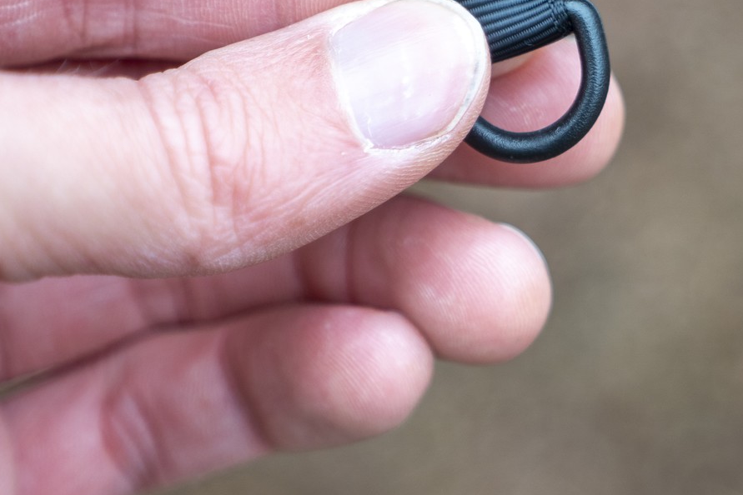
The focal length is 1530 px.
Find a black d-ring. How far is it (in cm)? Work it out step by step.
Location: (577, 111)
Endpoints: (515, 162), (604, 30)
Size in the image = sqrt((604 - 515)^2 + (162 - 30)^2) = 159 px
Real size: about 1.6 cm
Distance from the camera = focal length * real size / size in the image = 1530 * 1.6 / 159 = 15.4 cm
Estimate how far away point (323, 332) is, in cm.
18.5
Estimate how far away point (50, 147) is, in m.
0.131
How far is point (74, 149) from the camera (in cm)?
13.2
